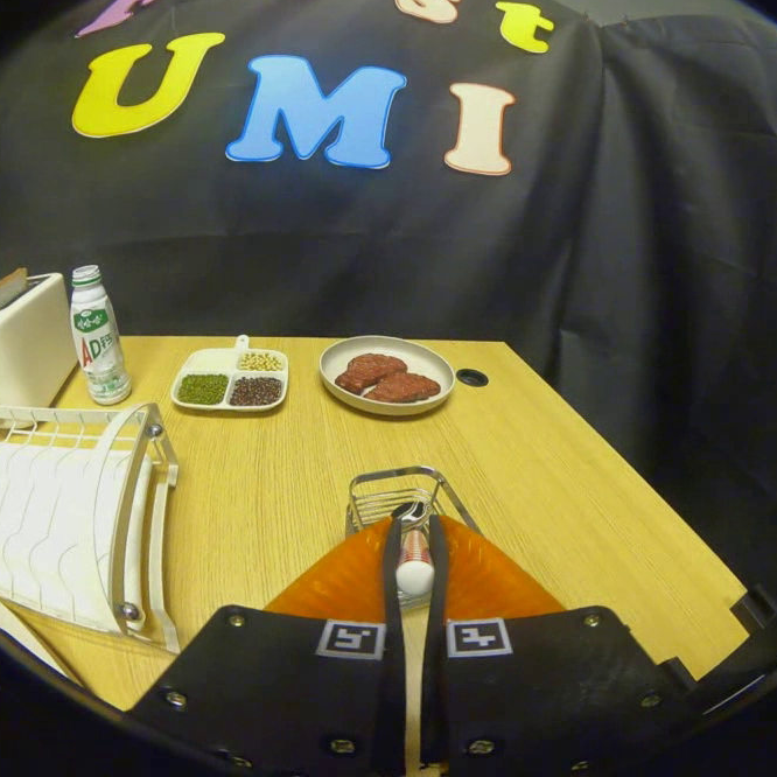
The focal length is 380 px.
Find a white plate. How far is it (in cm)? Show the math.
Location: (425, 361)
Opposite edges: (319, 362), (452, 389)
Apparent span = sqrt((452 - 319)**2 + (389 - 362)**2) = 136 px
True span ~ 19.9 cm
Depth = focal length * true span / apparent span = 380 * 19.9 / 136 = 55.6 cm
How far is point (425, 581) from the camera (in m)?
0.10
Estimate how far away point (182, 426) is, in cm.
39.3
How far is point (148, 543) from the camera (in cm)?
22.8
